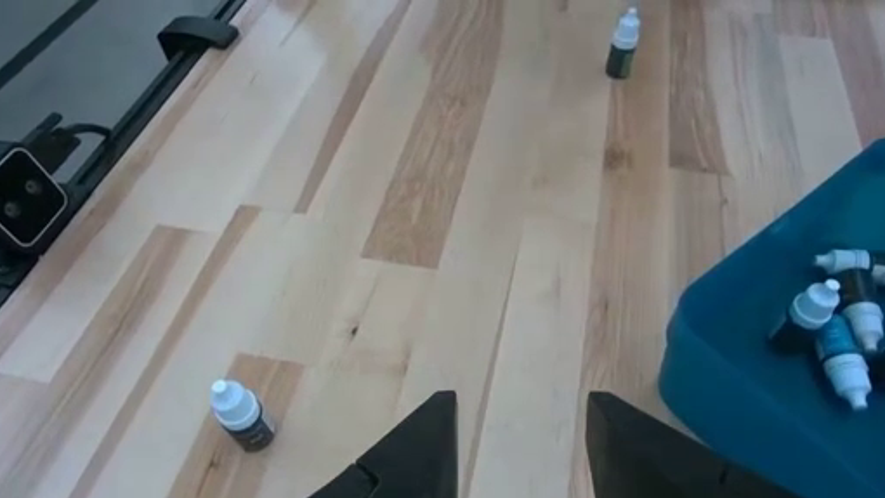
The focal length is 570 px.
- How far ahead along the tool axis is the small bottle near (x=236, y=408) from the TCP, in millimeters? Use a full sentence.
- The fingertips would draw even with the small bottle near (x=236, y=408) after a forward move of 114 millimeters.
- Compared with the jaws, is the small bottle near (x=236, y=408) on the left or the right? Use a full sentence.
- To grasp the small bottle near (x=236, y=408), the jaws have to slide left.
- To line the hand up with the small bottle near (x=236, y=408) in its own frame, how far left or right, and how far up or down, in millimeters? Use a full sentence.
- Aligning the claw with the small bottle near (x=236, y=408) in the gripper frame takes 109 millimeters left and 65 millimeters down.
